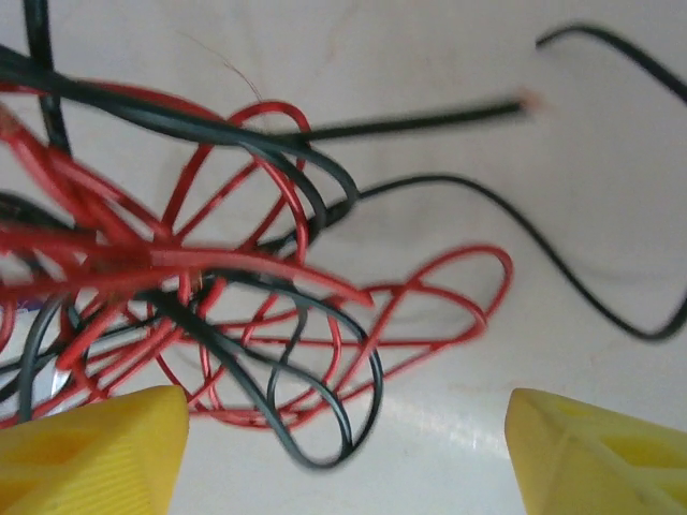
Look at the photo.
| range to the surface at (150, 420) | 3.1 inches |
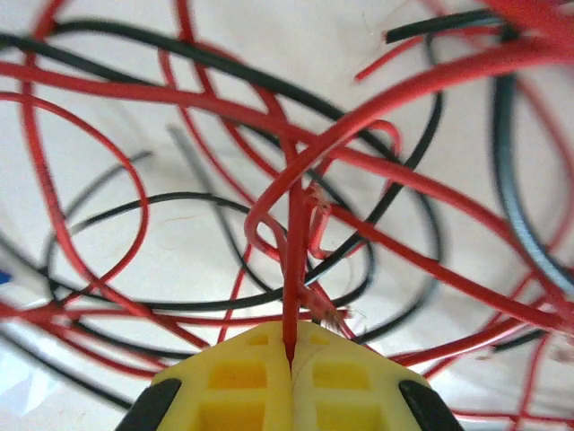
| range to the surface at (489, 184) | 6.0 inches |
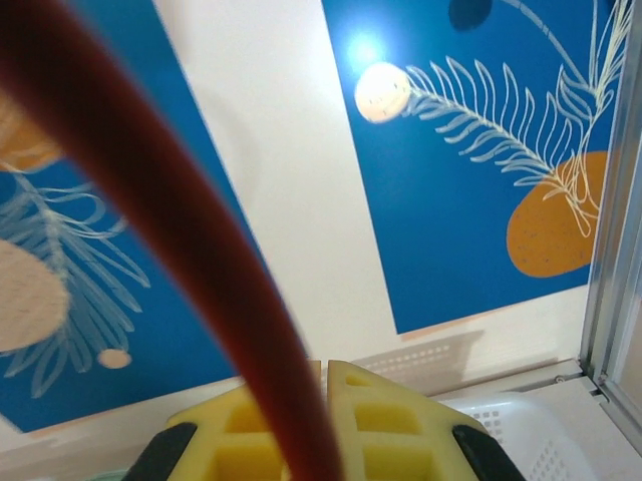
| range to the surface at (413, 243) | 17.3 inches |
